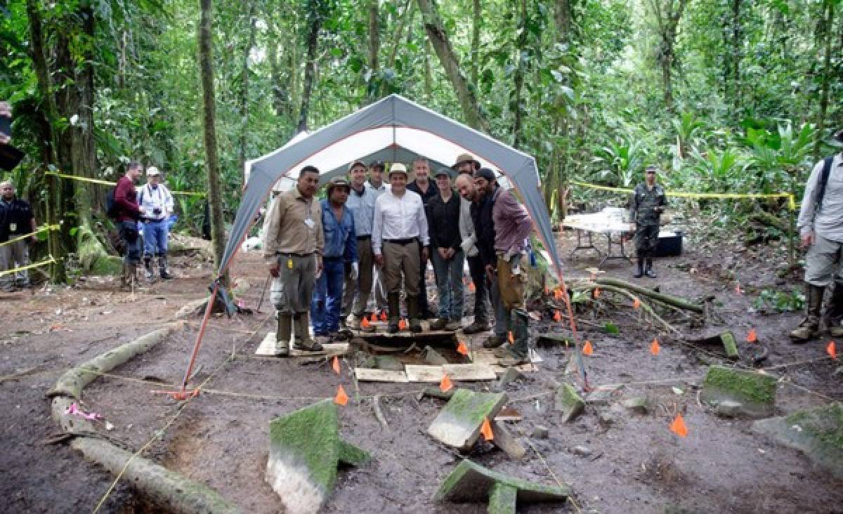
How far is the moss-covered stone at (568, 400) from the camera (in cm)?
485.5
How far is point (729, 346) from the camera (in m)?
6.30
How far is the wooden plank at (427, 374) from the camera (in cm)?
579.7
